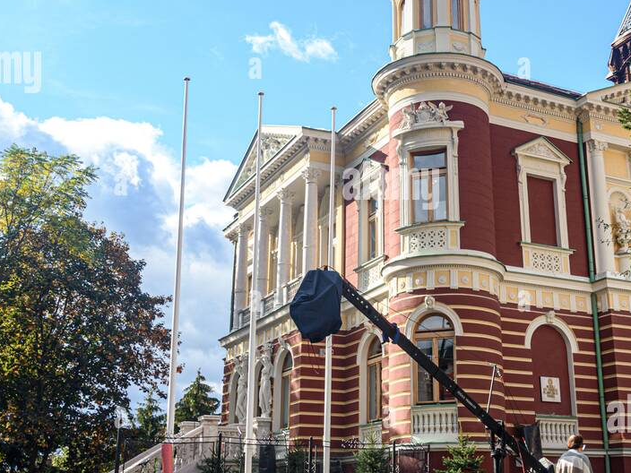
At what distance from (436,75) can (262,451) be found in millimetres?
13045

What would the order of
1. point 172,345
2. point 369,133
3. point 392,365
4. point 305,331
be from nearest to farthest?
point 305,331, point 172,345, point 392,365, point 369,133

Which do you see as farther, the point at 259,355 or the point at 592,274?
the point at 259,355

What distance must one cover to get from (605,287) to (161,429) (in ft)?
105

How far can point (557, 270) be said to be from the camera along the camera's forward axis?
27879mm

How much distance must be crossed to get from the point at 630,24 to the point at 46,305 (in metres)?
39.8

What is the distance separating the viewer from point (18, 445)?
122 ft

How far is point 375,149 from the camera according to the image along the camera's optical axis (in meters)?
29.8

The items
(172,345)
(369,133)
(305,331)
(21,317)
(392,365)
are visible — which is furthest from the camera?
(21,317)

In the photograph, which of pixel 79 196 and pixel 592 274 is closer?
pixel 592 274

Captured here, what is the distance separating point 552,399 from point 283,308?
11699 mm

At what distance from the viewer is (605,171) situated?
1158 inches

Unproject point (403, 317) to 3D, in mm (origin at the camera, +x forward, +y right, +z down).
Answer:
(25381, 2784, 2538)

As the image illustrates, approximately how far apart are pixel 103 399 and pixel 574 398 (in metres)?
21.1

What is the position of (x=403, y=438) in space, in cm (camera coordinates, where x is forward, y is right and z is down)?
(2425, 266, 604)

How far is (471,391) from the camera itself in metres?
24.5

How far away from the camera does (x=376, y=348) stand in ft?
93.4

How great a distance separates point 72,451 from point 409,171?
20.9 metres

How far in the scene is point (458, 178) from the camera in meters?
25.9

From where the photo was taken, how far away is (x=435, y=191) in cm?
2624

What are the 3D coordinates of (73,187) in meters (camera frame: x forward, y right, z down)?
(37.61, -10.74, -2.20)

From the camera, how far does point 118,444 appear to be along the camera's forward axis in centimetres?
1804

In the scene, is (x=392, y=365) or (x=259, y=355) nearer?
(x=392, y=365)
